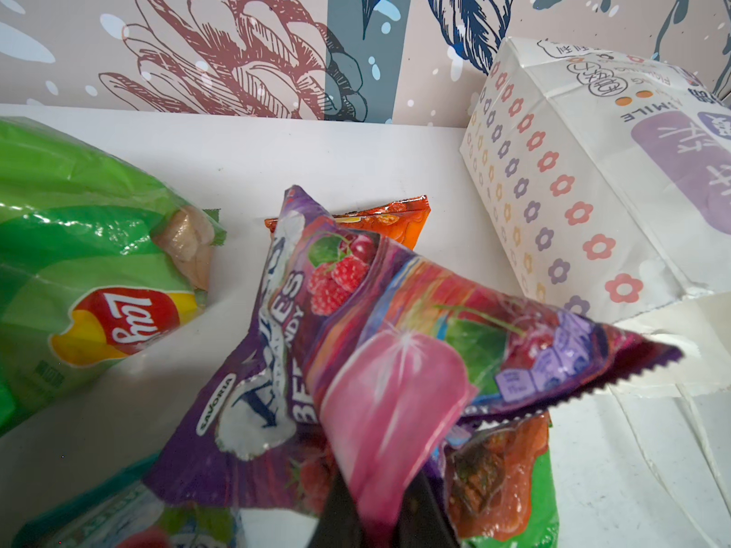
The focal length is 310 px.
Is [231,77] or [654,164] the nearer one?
[654,164]

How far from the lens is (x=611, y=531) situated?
19.1 centimetres

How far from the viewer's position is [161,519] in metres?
0.129

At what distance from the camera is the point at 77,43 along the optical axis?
0.927 ft

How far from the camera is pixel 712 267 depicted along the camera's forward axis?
129 millimetres

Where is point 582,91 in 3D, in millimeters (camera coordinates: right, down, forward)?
(153, -121, 209)

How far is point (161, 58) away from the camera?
303 mm

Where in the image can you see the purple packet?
(271, 379)

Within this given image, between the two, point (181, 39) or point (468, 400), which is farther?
point (181, 39)

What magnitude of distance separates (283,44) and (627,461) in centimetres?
44.9

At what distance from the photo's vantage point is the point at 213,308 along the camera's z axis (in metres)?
0.224

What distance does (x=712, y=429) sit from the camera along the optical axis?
0.780 feet

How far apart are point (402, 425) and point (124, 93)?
1.343 feet

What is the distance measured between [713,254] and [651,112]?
0.099 metres

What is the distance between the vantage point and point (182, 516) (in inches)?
5.23

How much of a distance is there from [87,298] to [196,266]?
0.051m

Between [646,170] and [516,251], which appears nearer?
[646,170]

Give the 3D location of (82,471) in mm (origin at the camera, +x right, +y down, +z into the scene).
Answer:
(-147, 96, 167)
